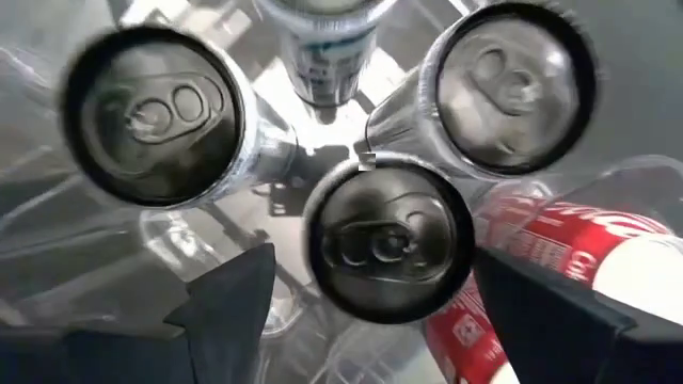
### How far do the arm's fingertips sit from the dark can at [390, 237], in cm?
0.9 centimeters.

